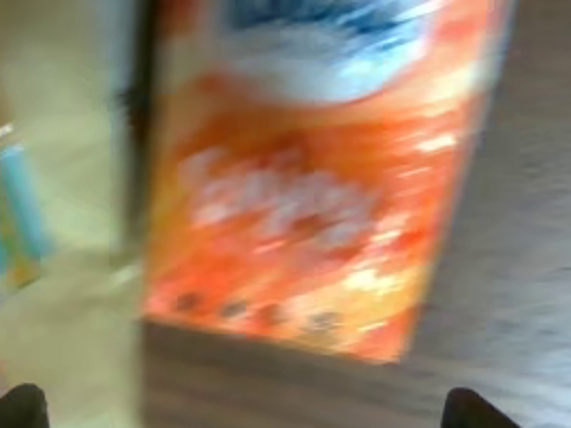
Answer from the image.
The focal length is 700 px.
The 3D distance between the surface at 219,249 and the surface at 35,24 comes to 1.9 inches.
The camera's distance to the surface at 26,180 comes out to 4.7 inches.
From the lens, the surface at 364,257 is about 4.8 inches away.
